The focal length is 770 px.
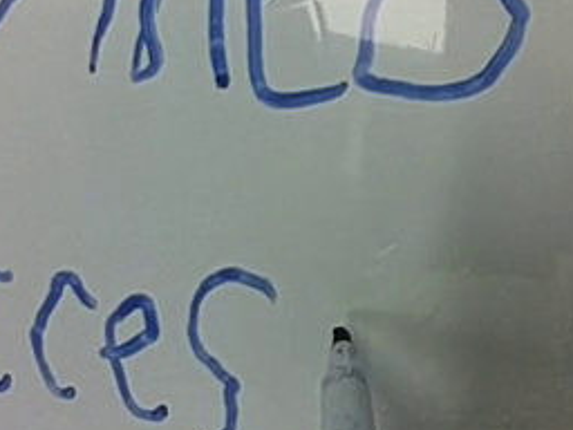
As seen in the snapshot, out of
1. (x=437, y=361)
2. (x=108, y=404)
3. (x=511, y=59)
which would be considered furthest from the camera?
(x=108, y=404)

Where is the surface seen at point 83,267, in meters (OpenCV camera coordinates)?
(-0.042, 0.011, 0.158)

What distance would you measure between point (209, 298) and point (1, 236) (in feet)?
0.16

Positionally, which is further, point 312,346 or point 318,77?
point 312,346

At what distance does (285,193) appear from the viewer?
140 millimetres

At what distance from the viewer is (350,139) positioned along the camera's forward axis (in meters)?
0.13

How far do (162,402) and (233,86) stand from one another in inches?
2.88

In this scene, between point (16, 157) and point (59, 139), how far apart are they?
12 mm

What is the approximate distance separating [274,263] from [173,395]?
4.2 cm

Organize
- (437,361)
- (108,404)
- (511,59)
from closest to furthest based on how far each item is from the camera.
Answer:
1. (511,59)
2. (437,361)
3. (108,404)

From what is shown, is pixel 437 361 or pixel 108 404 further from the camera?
pixel 108 404

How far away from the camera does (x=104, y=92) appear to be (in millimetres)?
142

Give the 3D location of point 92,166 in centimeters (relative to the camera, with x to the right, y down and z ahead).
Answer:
(-3.8, -0.9, 14.8)

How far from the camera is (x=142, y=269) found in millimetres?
154

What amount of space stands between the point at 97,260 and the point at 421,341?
0.07 meters

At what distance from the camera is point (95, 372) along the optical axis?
16.8cm

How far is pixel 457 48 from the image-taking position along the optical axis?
0.12 metres

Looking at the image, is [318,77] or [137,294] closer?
[318,77]

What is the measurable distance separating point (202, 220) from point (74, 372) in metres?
0.05

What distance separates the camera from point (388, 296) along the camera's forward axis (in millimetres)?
142

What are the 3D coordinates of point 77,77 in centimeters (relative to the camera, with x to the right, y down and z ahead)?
(-4.0, -2.6, 14.2)

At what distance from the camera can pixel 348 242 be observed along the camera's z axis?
0.14 m

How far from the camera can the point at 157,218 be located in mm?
149
